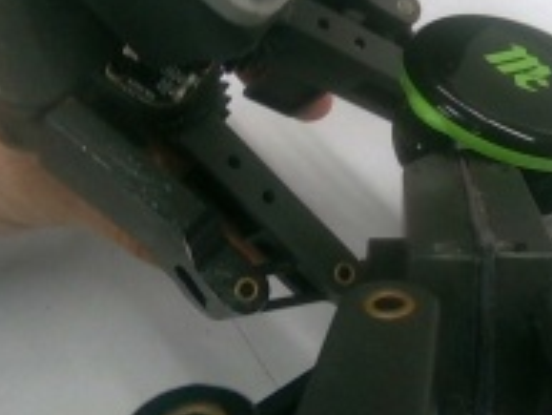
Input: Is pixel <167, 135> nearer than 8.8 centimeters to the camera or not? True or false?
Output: False
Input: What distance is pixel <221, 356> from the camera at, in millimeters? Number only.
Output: 213
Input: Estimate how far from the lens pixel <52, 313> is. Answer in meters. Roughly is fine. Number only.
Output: 0.24
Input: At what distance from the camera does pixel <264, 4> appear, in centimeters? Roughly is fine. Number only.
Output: 8
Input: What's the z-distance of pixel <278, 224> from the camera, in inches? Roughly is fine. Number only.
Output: 5
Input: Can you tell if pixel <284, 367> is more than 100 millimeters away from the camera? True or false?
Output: True
